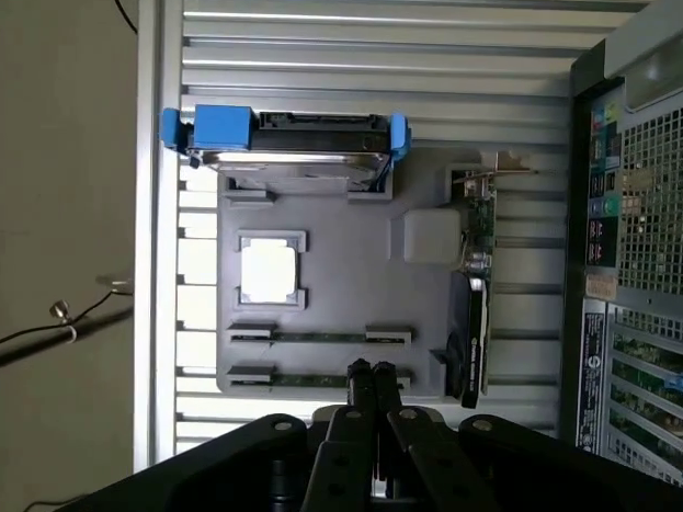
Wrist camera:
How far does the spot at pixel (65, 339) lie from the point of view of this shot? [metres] Roughly 0.527 metres.
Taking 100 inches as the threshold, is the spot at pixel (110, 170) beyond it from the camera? No.
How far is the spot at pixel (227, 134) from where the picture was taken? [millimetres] 201 millimetres.
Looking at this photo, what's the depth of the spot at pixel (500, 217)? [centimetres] About 36.4 centimetres from the camera.
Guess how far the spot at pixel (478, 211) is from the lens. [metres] 0.298 metres, roughly.
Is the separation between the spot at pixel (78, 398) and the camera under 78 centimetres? No.
